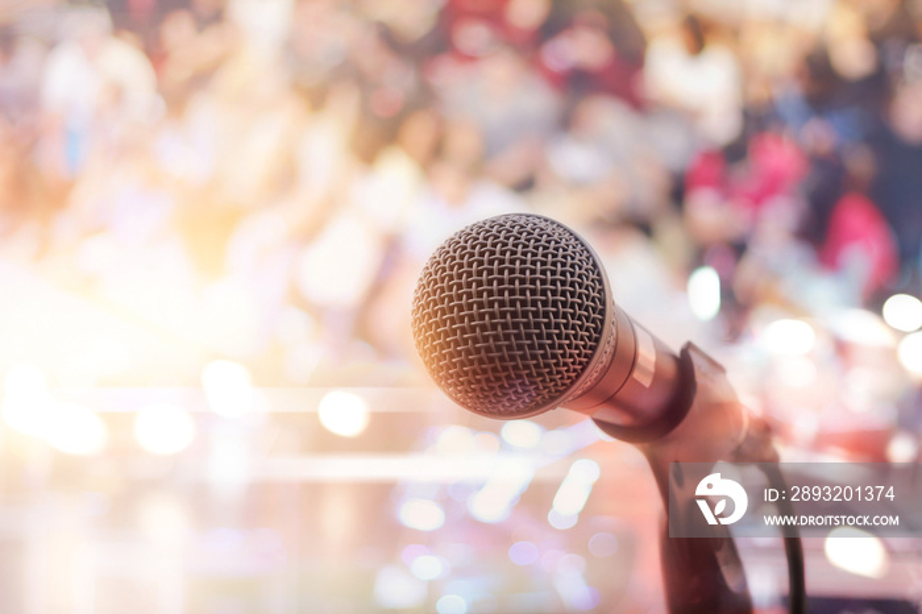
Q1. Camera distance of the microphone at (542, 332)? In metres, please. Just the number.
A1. 0.185

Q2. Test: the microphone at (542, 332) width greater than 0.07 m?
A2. No.

